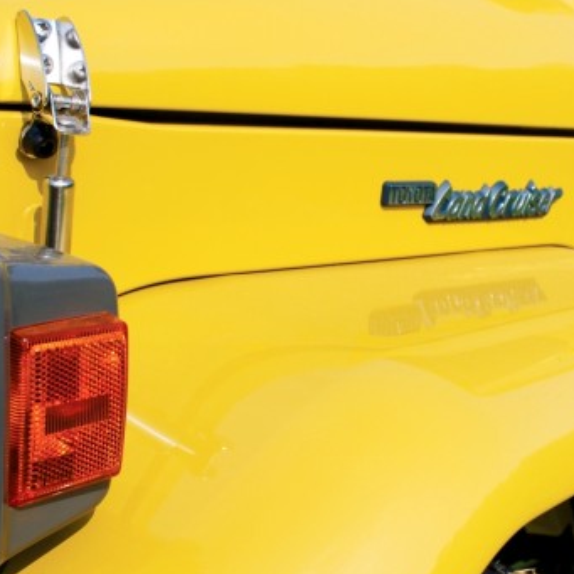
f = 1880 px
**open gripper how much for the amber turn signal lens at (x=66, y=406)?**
57 millimetres

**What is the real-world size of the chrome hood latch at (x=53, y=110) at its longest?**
122 millimetres

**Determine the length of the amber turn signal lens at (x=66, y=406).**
91 millimetres

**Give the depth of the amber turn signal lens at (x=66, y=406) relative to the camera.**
907 millimetres

